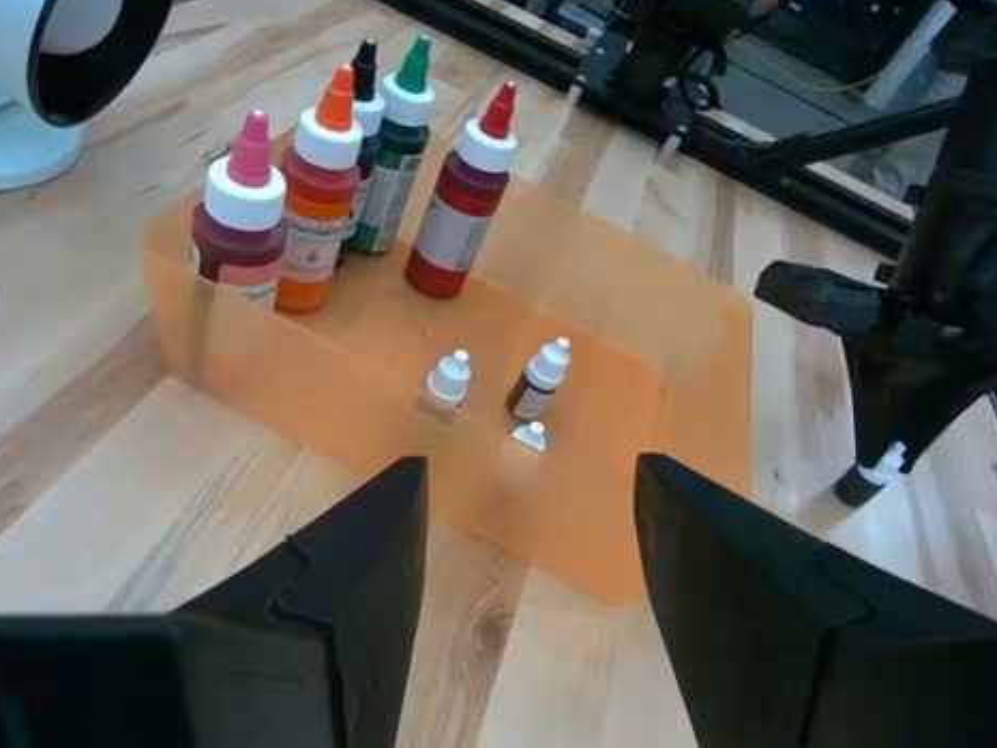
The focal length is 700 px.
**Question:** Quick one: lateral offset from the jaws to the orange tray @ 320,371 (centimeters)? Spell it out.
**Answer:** Left: seven centimetres

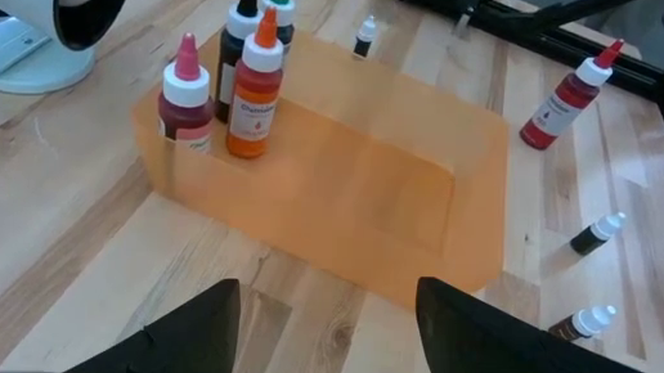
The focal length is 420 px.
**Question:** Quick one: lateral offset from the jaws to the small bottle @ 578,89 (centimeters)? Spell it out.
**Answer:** Right: twenty-seven centimetres

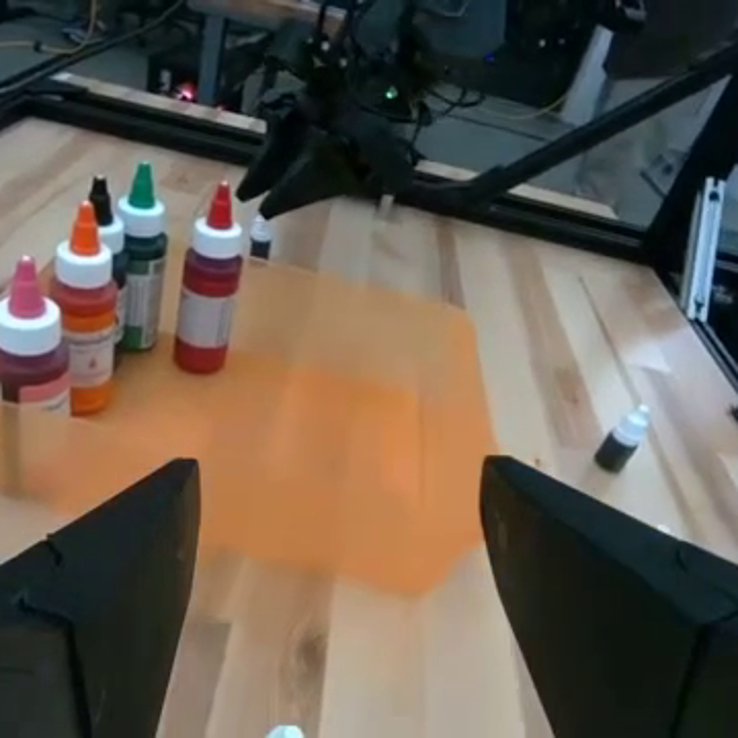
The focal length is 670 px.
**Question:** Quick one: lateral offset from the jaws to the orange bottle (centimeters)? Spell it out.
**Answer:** Left: eleven centimetres

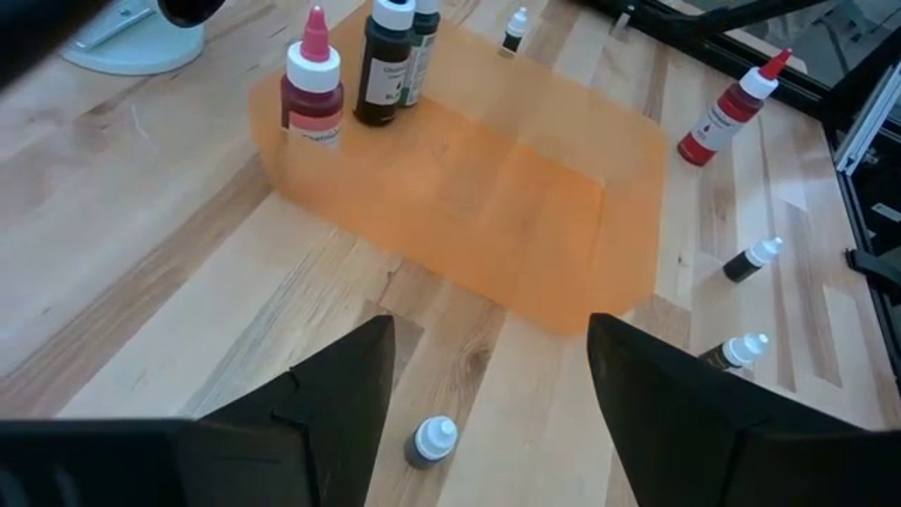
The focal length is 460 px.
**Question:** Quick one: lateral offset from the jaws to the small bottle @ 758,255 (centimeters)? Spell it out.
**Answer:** Right: twenty-three centimetres

